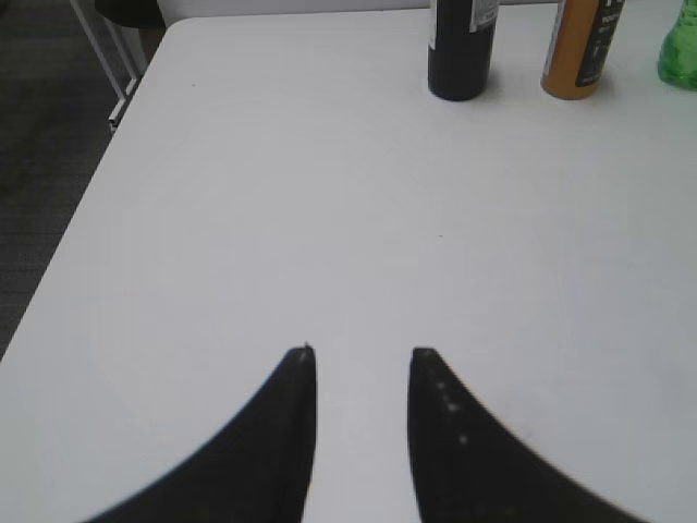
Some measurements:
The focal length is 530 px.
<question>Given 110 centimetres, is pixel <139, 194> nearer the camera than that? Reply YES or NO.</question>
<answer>YES</answer>
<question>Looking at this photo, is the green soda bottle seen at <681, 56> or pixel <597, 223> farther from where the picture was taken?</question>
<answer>The green soda bottle seen at <681, 56></answer>
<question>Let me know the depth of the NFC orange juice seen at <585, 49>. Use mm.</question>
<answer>473 millimetres</answer>
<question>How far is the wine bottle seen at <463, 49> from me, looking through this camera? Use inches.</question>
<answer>19.0 inches</answer>
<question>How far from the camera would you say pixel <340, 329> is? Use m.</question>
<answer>0.368 metres</answer>
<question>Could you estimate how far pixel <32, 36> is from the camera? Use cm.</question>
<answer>211.0 centimetres</answer>
